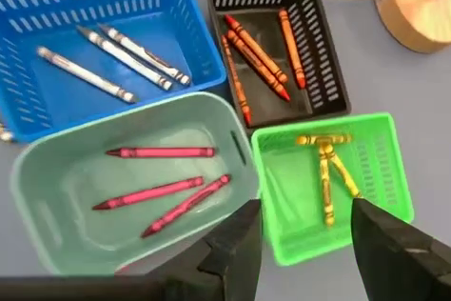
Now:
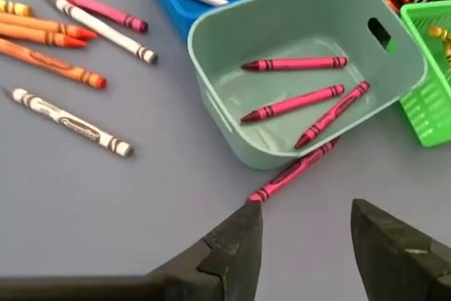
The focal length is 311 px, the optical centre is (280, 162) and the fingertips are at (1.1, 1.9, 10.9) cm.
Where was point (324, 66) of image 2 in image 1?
[190, 155]
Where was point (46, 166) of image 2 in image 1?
out of view
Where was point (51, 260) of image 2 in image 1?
out of view
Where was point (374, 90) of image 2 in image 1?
[233, 185]
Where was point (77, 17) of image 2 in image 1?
out of view
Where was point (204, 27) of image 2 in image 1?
[42, 147]
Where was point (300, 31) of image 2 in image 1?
[171, 122]
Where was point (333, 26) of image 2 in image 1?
[204, 121]
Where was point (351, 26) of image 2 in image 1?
[217, 127]
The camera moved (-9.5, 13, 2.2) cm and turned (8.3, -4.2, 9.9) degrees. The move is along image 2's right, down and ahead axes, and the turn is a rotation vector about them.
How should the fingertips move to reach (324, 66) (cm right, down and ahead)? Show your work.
In image 1: (190, 155)
Lens distortion: small
Without the rotation = (190, 155) rotated by (-8.3, 4.2, -9.9) degrees = (217, 213)
Parallax in y = 213 − 66 = 147 px
Pixels from centre = 213 − 162 = 51 px
Depth = (focal length × move down − pixels from centre × move ahead) ÷ parallax = (311 × 13 − 51 × 2.2) ÷ 147 = (4043 − 112.2) ÷ 147 = 3930.8 ÷ 147 = 26.7 cm
Right of the camera = (x − centre x) × depth ÷ focal length = (324 − 280) × 26.7 ÷ 311 = 3.8 cm
Down from the camera = (y − centre y) × depth ÷ focal length = (66 − 162) × 26.7 ÷ 311 = -8.2 cm
From the fingertips = (right, down, depth) − fingertips = (3.8, -8.2, 26.7) − (1.1, 1.9, 10.9) = (2.7, -10.1, 15.8) cm
Is that point where the fingertips would close? no
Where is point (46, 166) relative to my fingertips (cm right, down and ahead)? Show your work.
In image 1: out of view, so can't triangulate
Depth ≈ 19.3 cm
Right of the camera ≈ -14.7 cm
Down from the camera ≈ 0.3 cm
From the fingertips = (right, down, depth) − fingertips = (-14.7, 0.3, 19.3) − (1.1, 1.9, 10.9) = (-15.8, -1.6, 8.4) cm
Is that point where the fingertips would close? no
